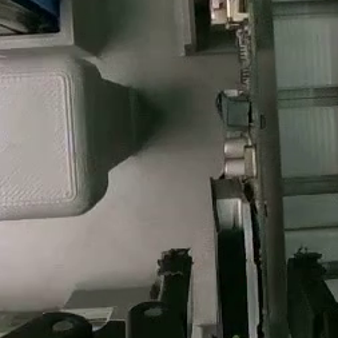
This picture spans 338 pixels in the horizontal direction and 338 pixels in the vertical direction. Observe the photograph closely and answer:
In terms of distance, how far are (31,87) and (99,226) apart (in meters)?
0.15

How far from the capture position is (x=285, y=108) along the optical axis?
234 mm

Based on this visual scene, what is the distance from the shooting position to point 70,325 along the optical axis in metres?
0.10

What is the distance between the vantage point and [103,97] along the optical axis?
0.359ft

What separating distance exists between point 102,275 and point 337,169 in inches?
4.56

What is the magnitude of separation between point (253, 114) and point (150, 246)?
103mm

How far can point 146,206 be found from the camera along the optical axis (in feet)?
0.78

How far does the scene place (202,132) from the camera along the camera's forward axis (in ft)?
0.76

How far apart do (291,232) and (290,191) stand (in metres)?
0.02

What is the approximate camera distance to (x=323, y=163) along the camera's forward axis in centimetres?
23.6

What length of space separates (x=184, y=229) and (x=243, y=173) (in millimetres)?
83

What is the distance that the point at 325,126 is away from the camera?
23.3 centimetres

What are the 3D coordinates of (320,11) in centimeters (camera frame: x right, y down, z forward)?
(6.8, -7.1, 22.7)

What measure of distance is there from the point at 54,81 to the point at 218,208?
8.4 cm

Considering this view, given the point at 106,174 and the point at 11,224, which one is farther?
the point at 11,224

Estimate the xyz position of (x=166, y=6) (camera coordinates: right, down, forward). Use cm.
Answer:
(-0.1, -7.2, 22.7)

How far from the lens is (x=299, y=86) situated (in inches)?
9.15

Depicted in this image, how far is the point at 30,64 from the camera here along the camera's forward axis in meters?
0.09

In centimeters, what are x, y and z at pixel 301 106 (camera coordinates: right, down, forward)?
(6.0, -2.8, 23.3)

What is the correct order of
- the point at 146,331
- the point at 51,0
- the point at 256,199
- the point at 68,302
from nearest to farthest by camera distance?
the point at 146,331 < the point at 256,199 < the point at 51,0 < the point at 68,302

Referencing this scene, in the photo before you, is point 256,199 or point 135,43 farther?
point 135,43

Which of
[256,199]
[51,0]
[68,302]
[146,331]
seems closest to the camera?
[146,331]
